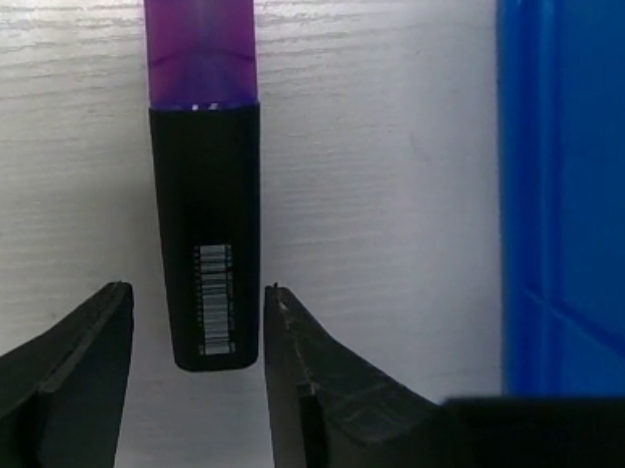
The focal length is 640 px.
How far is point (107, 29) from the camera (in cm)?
16.1
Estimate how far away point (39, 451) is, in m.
0.076
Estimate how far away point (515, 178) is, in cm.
16.9
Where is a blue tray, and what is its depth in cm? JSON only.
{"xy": [624, 44], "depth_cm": 12.3}
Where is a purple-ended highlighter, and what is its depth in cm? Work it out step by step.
Position in the image: (201, 31)
Opposite edges: (154, 172), (259, 166)
Size in the image = sqrt((259 - 154)**2 + (172 - 166)**2) = 105 px
Actual size ~ 2.6 cm
Distance = focal length * actual size / size in the image = 640 * 2.6 / 105 = 15.8 cm
